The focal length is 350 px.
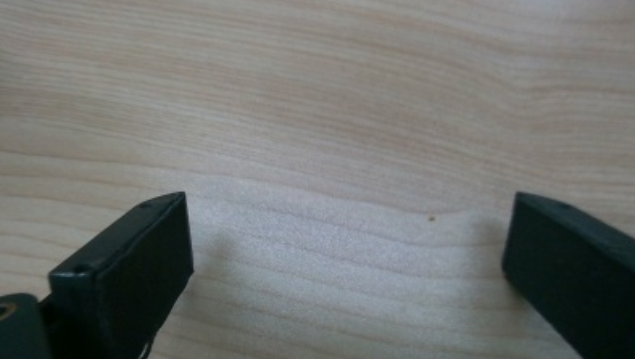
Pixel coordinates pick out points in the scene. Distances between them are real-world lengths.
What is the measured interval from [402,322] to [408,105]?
0.07m

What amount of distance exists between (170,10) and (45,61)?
5.2cm

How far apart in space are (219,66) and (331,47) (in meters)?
0.04

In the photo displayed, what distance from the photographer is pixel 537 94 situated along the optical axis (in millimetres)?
119

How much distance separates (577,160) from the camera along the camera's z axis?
4.31 inches

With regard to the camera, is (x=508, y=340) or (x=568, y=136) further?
(x=568, y=136)

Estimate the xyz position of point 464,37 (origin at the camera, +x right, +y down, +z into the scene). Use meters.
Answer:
(0.055, -0.052, 0.130)

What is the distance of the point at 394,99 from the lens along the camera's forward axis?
0.12 metres

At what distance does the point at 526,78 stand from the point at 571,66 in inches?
0.67

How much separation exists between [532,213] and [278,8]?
11.7 centimetres

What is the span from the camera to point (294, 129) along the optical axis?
119 mm

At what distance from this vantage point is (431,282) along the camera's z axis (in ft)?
0.32

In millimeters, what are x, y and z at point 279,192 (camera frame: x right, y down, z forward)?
(-12, 4, 110)

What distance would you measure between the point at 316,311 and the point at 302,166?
0.04 metres

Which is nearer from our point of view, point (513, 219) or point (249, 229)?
point (513, 219)

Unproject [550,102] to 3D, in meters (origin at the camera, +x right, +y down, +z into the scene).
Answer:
(0.078, -0.026, 0.118)

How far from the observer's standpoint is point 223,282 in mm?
101

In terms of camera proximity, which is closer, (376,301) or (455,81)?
(376,301)

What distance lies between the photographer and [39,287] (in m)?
0.10

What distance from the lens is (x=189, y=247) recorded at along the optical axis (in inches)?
3.69

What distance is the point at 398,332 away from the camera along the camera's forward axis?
94mm
